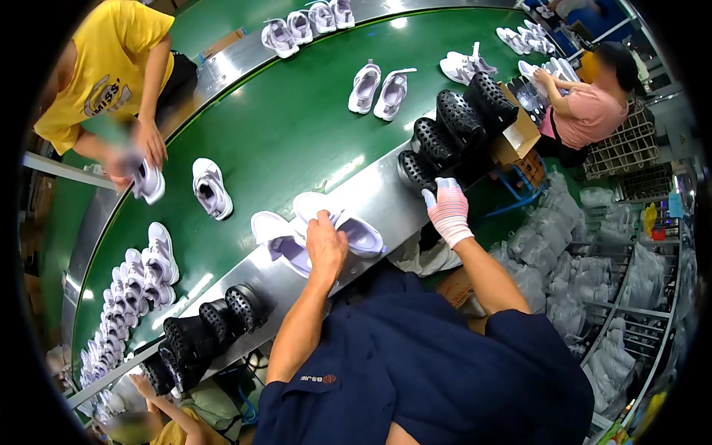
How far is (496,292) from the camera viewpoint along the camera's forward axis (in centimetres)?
35.3

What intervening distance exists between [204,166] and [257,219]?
0.891ft

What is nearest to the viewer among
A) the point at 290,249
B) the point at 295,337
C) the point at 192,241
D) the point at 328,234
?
the point at 295,337

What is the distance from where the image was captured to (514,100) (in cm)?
62.3

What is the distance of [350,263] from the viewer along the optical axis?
63.9 centimetres

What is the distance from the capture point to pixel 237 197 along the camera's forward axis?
2.033ft

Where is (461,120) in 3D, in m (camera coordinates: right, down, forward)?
(0.218, -0.236, 0.439)

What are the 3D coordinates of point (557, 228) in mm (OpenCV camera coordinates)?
(1317, 23, 1142)

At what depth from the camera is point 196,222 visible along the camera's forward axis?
58.7 cm

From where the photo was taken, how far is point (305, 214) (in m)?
0.562

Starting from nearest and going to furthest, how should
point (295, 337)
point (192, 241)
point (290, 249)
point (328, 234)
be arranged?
point (295, 337) < point (328, 234) < point (290, 249) < point (192, 241)

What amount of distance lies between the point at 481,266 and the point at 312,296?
0.323 m

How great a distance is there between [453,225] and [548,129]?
0.861 m

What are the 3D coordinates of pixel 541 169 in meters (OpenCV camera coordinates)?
(0.931, -0.294, 0.907)

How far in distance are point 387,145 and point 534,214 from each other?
4.520 feet

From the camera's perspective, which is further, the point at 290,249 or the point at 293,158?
the point at 293,158

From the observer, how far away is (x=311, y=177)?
0.660 metres

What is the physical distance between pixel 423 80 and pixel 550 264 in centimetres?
145.5

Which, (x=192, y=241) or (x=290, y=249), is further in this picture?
(x=192, y=241)

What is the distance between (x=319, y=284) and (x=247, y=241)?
342 mm

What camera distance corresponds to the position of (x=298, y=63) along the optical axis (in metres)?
0.640

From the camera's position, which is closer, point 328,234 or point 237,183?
point 328,234

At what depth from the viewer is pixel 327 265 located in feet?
1.390
